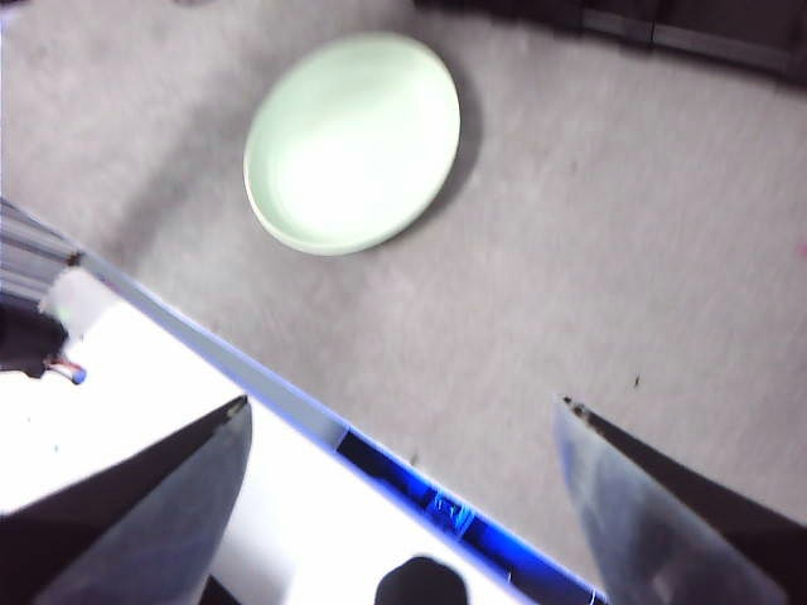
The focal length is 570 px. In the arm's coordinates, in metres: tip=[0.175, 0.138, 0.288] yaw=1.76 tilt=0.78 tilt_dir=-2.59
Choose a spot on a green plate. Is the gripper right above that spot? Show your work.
Green plate: at (354, 135)
Spot straight below the gripper: (544, 473)
Gap right in the picture ≈ -0.145 m
Gap up in the picture ≈ 0.286 m
Picture right, in the arm's axes = (cos(yaw), sin(yaw)) = (cos(1.76), sin(1.76)) = (-0.188, 0.982)
Picture up, in the arm's axes = (-sin(yaw), cos(yaw)) = (-0.982, -0.188)
Move = gap right × picture right + gap up × picture up = -0.145 × (-0.188, 0.982) + 0.286 × (-0.982, -0.188) = (-0.254, -0.196) m
New position = tip + move = (0.175, 0.138) + (-0.254, -0.196) = (-0.079, -0.058) m
Length of the move = √((-0.254)² + (-0.196)²) = 0.321 m
Lined up (within 0.02 m)? 0.321 ≥ 0.02, so no
